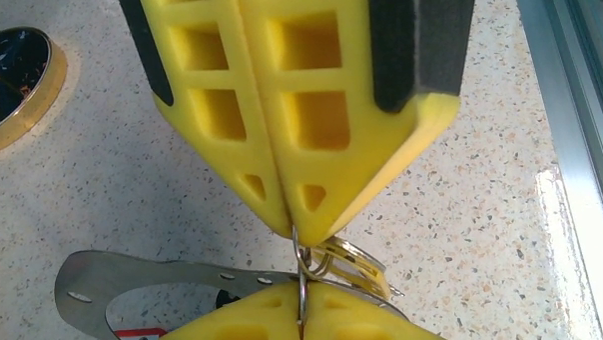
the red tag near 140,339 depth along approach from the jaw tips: 0.093 m
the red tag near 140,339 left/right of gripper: Left
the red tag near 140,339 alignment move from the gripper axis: 0.101 m left and 0.132 m down
